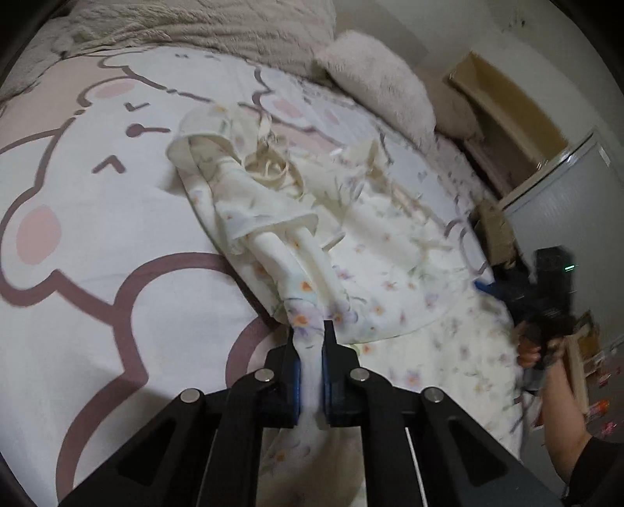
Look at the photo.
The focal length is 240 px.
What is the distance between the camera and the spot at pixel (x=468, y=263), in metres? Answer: 0.362 metres
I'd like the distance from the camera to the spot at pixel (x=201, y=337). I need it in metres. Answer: 0.115 metres
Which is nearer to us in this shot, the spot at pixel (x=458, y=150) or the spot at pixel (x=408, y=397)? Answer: The spot at pixel (x=408, y=397)
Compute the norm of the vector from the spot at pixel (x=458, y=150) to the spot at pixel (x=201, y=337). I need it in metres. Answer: 1.328 metres
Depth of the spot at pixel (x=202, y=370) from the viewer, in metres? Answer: 0.107 metres
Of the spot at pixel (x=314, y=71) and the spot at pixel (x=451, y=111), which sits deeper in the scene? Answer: The spot at pixel (x=451, y=111)
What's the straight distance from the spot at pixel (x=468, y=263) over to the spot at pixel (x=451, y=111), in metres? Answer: 0.974 metres
